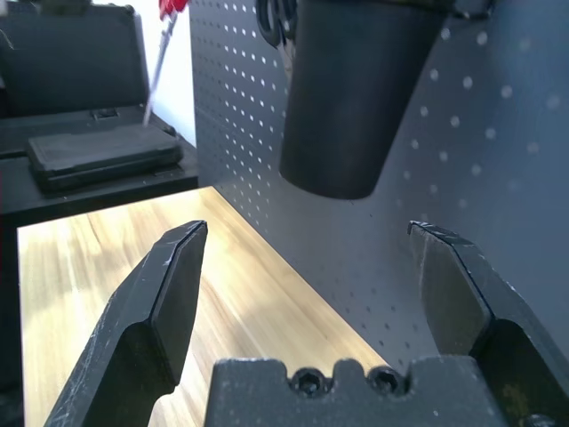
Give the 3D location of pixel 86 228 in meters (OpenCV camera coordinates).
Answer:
(-0.273, 0.027, 0.496)

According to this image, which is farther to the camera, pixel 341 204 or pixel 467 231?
pixel 341 204

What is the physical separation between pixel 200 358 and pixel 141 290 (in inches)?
10.82

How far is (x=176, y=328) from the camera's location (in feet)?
0.306

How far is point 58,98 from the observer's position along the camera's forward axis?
1248mm

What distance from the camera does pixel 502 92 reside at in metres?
0.202

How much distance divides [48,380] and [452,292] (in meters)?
0.342

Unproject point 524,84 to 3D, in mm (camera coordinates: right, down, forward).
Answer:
(133, -68, 192)

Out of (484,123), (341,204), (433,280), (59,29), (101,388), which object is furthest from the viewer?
(59,29)

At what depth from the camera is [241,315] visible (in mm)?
380

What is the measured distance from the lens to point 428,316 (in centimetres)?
10.7

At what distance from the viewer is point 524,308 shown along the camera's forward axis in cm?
7.8

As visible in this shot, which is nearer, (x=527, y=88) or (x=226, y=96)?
(x=527, y=88)

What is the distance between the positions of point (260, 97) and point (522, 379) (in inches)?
15.68

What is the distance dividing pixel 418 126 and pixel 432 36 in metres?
0.092

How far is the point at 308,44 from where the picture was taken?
172 mm

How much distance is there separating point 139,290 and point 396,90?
0.149 meters

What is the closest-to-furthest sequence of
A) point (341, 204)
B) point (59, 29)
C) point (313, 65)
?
point (313, 65)
point (341, 204)
point (59, 29)

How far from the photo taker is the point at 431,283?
0.106 metres

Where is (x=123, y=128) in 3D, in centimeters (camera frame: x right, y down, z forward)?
(-44.9, -23.1, 100.9)

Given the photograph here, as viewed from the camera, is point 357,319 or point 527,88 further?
point 357,319

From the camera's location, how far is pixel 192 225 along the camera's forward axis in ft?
0.385

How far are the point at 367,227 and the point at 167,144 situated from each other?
0.732 metres
